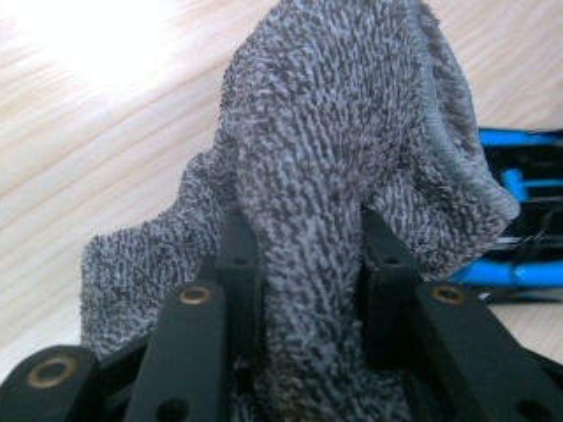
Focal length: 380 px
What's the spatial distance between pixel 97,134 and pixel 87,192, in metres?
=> 0.026m
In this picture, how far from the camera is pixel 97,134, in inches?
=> 5.9in
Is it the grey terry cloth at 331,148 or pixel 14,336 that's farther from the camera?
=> Pixel 14,336
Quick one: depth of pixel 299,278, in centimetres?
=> 7.4cm
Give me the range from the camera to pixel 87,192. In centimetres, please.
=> 13.9cm
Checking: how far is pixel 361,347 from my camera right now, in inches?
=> 3.0in
